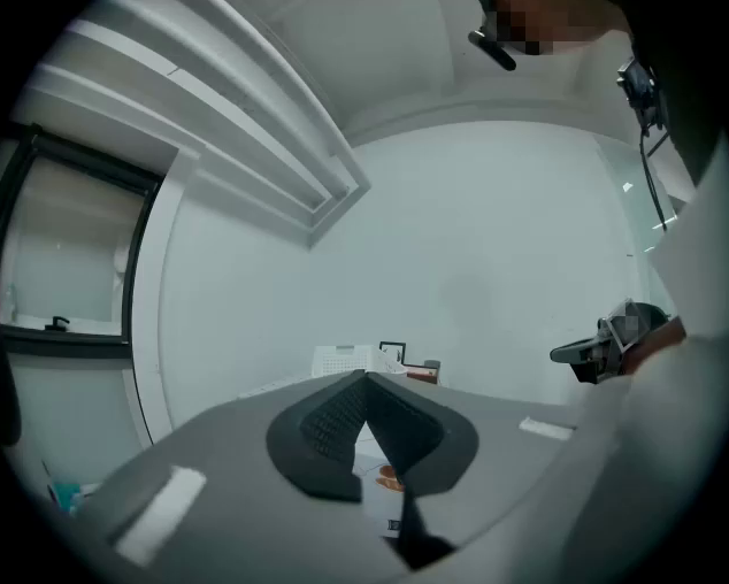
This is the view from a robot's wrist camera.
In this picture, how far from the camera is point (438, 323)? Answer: Roughly 925 mm
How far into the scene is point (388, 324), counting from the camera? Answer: Roughly 1044 mm
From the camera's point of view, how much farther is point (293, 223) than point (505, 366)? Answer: Roughly 455 mm
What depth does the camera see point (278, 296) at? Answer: Roughly 1078 mm
